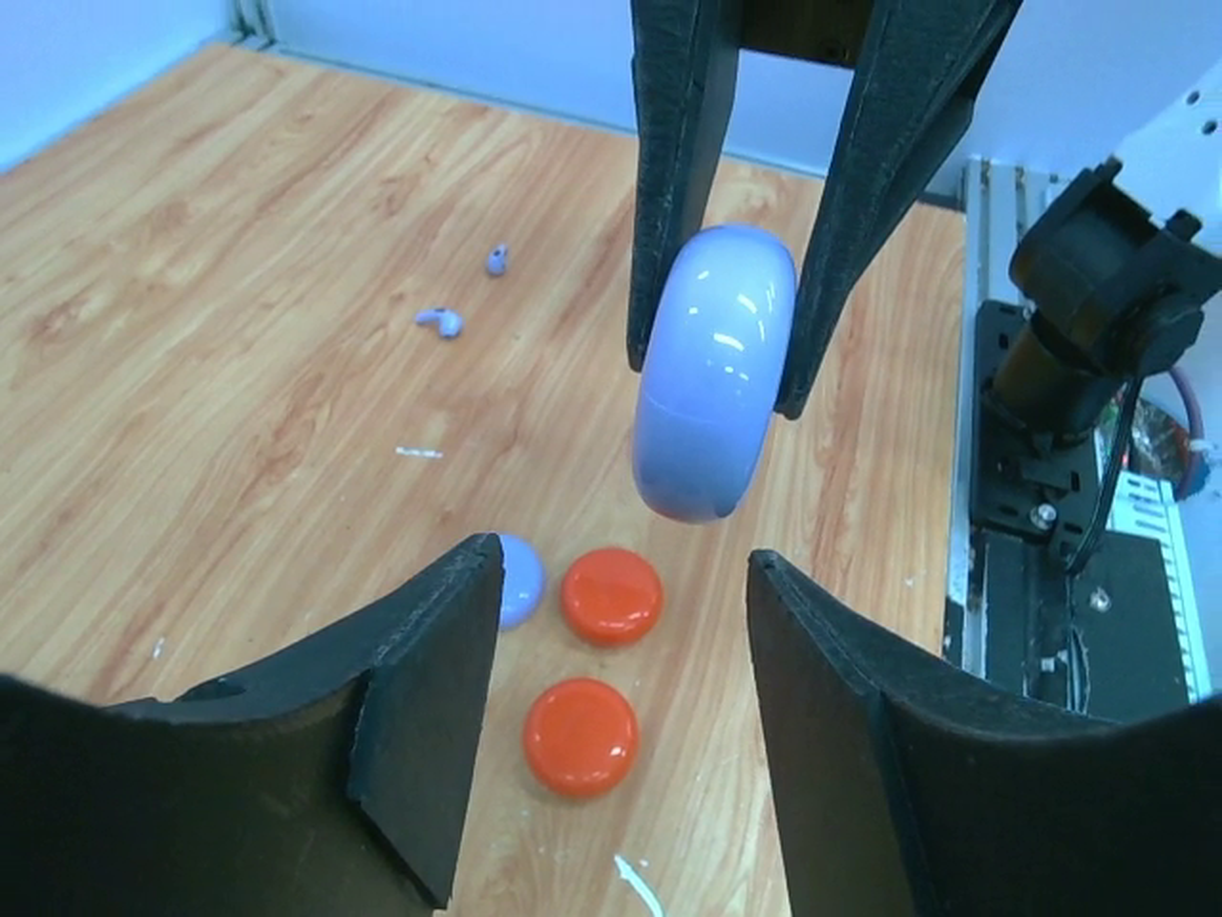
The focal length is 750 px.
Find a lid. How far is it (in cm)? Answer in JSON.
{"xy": [579, 734], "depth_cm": 31.0}
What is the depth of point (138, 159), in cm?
57.6
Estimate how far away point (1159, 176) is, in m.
0.333
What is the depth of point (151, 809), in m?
0.047
